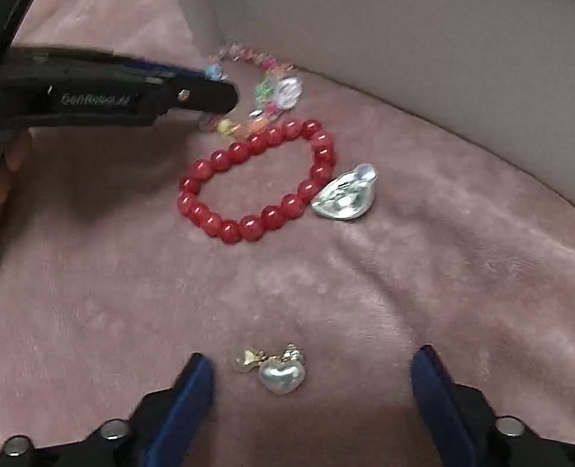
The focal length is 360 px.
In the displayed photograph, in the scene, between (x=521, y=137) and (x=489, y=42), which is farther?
(x=521, y=137)

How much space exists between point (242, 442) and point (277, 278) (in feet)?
0.194

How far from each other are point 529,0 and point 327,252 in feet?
0.373

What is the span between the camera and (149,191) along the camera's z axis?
16.4cm

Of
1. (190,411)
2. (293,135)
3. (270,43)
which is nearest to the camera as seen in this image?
(190,411)

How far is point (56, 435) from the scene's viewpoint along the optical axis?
0.110 m

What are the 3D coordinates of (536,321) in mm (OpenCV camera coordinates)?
(84, 28, 98)

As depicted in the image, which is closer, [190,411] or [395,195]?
[190,411]

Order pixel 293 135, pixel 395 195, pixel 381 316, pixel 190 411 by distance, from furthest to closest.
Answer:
pixel 293 135 → pixel 395 195 → pixel 381 316 → pixel 190 411

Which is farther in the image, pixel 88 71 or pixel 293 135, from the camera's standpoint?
pixel 293 135

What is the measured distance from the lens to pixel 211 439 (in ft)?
0.333

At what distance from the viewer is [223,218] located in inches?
6.02

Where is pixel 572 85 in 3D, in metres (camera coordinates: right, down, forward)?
(0.093, -0.052, 0.086)

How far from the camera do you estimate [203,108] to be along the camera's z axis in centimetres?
16.7

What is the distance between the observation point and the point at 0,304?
14.1 cm

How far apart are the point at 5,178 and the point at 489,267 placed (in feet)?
0.711

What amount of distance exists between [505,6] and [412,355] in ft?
0.386

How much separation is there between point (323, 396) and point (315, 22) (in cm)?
16.0

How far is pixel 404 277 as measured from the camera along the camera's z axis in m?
0.120

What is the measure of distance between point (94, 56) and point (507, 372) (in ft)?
0.756

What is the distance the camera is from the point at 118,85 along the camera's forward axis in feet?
0.363

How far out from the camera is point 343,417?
0.098 meters

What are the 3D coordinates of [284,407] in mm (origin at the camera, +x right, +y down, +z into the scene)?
(-1, 54, 103)
